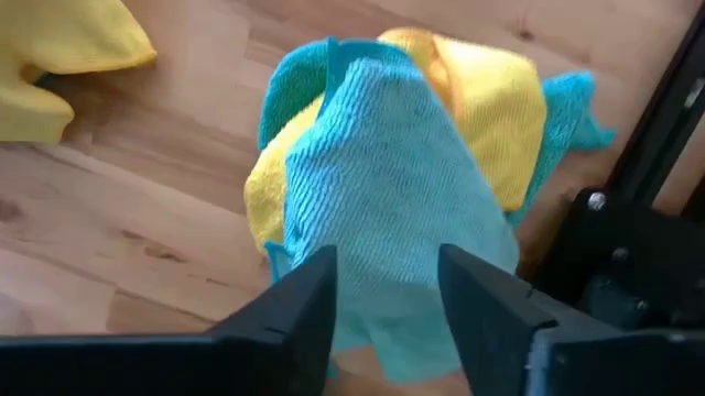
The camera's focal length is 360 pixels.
Relative to the camera, the yellow towel seen at 484,89 sits at a depth of 18 cm.
Along where the gripper points, the separation between its tips and the teal towel seen at 384,188 is 5 cm.
To point right at the yellow towel seen at 484,89, I need to shift 5 cm to the right and 4 cm up.
